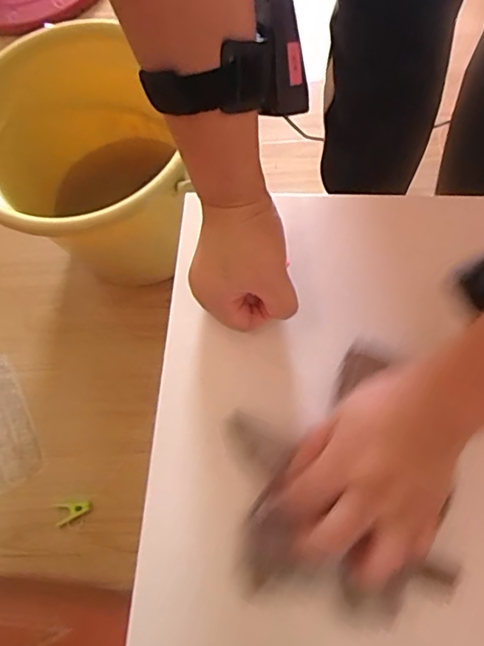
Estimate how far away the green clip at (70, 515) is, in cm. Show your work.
Opposite edges: (55, 526), (92, 503)
Actual size: about 6.9 cm
Size in the image = sqrt((92 - 55)^2 + (526 - 503)^2) = 44 px
Focal length: about 510 px
Depth = focal length * actual size / size in the image = 510 * 6.9 / 44 = 80.0 cm
